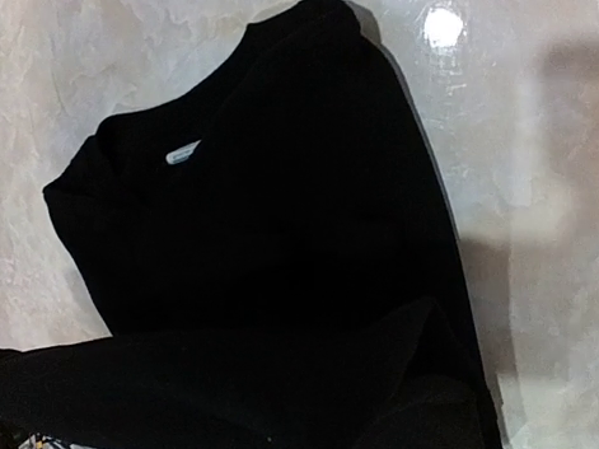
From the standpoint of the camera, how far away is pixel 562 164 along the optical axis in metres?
0.152

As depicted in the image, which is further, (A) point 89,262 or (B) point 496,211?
(A) point 89,262

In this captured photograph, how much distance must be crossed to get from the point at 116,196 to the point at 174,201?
0.047 m

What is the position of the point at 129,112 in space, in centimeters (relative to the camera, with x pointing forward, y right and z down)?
(24.3, -10.3, -6.7)

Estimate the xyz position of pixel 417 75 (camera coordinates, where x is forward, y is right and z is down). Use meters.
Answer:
(0.167, 0.048, -0.061)

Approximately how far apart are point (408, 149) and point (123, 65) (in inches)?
6.90

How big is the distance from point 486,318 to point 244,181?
13.4cm

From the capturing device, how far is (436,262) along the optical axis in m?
0.187

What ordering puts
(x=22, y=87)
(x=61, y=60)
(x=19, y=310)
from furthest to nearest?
1. (x=19, y=310)
2. (x=22, y=87)
3. (x=61, y=60)

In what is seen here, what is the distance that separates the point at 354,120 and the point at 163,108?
0.113 metres

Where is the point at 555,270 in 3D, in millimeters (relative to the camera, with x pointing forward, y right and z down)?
(168, 112, 20)

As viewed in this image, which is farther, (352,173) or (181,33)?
(181,33)

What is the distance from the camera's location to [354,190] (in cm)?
19.0

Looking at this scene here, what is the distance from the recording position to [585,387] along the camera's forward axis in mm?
177

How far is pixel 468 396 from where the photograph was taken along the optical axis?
19.5 cm

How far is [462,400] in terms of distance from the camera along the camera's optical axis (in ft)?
0.642

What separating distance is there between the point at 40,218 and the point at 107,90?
166mm

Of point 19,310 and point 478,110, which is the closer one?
point 478,110

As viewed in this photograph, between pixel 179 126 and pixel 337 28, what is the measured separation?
103 mm

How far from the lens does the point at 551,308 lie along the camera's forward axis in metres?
0.174

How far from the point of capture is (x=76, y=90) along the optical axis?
0.264 m

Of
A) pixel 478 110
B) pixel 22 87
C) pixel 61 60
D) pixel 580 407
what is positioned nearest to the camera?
pixel 478 110

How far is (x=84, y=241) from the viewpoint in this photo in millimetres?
277
